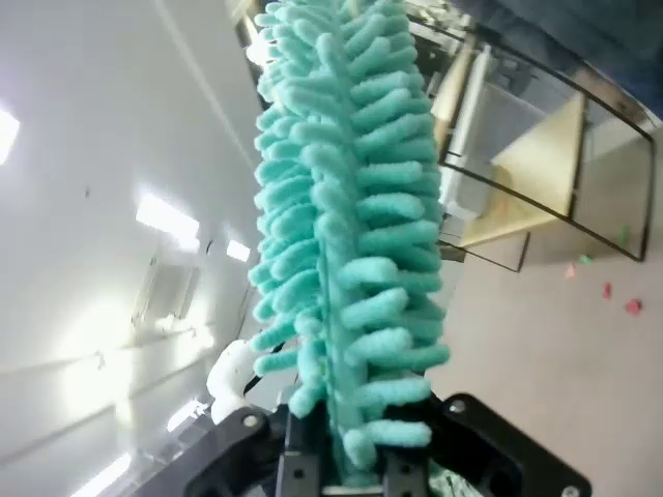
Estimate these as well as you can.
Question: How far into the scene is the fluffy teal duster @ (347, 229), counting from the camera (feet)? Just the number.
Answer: 0.3

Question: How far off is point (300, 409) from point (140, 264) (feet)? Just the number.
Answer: 8.9

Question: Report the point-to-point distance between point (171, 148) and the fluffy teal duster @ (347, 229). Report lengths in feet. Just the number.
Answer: 8.4

